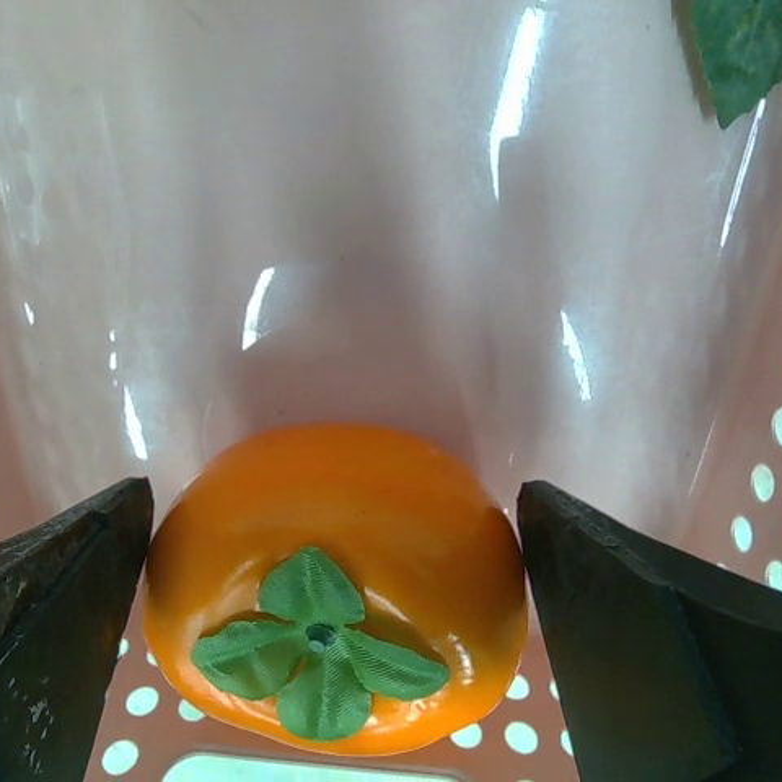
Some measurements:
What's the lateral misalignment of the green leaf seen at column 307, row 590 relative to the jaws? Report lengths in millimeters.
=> left: 5
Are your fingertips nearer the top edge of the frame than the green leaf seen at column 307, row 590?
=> yes
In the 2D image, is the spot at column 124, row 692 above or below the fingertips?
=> below
